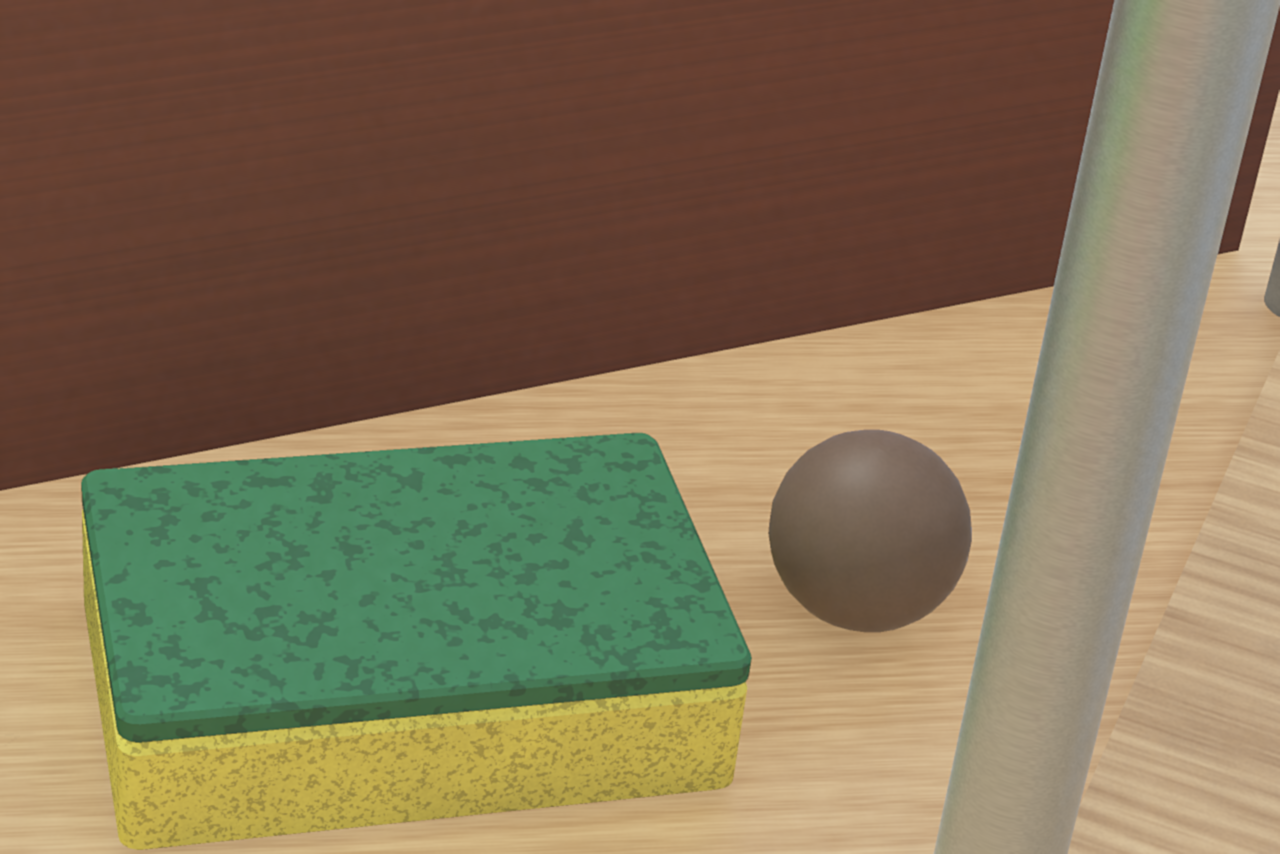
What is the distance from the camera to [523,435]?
59.5 cm

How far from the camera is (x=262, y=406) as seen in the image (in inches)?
22.80

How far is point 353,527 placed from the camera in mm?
510

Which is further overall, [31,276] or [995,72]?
[995,72]

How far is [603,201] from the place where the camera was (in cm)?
59.0

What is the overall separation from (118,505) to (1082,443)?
0.220 m

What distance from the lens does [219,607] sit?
488mm

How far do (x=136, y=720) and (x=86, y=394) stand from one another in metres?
0.114

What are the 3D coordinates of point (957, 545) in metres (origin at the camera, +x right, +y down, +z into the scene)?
(0.061, 0.023, 0.533)

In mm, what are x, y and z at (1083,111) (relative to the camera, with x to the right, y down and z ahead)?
(102, -73, 639)

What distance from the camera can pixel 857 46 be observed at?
0.598 metres

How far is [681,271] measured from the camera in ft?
2.004

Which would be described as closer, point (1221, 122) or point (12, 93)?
point (1221, 122)

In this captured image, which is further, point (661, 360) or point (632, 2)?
point (661, 360)

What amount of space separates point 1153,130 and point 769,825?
0.687ft

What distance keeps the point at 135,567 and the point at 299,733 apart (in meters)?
0.047

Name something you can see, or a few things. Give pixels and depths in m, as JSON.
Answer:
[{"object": "ball", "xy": [870, 530], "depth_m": 0.525}]

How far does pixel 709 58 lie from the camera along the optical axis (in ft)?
1.907
